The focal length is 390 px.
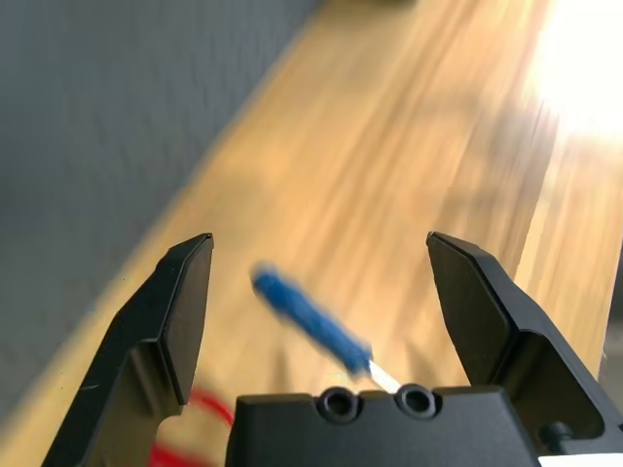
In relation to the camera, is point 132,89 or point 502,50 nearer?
point 132,89

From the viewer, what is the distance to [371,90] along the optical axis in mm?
322

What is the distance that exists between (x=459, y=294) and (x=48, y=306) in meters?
0.214

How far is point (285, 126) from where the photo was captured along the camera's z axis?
1.009ft

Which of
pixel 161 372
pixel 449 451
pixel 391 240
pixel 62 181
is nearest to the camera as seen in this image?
pixel 449 451

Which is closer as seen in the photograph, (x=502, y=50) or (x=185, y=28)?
(x=185, y=28)

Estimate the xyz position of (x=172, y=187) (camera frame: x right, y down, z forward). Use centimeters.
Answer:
(-9.7, -3.4, 26.9)

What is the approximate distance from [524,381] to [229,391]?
0.179 meters

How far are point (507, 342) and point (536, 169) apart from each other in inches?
9.37

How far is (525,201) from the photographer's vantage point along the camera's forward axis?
10.39 inches

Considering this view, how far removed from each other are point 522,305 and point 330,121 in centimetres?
25.0

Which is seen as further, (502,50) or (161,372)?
(502,50)

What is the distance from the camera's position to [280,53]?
34.2 cm

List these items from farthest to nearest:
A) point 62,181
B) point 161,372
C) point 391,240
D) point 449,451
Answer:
point 391,240, point 62,181, point 161,372, point 449,451

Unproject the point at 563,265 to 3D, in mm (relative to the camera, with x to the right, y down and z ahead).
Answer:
(162, 19, 244)

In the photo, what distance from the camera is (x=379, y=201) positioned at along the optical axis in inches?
10.70

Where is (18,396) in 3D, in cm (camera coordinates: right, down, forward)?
(-16.2, 8.9, 21.2)

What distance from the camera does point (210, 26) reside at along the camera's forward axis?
9.75 inches

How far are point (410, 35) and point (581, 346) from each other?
0.954ft

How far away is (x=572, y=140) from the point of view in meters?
0.285

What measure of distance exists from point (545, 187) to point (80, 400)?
295 millimetres

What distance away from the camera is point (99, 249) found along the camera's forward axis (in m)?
0.229

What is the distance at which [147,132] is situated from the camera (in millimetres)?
230
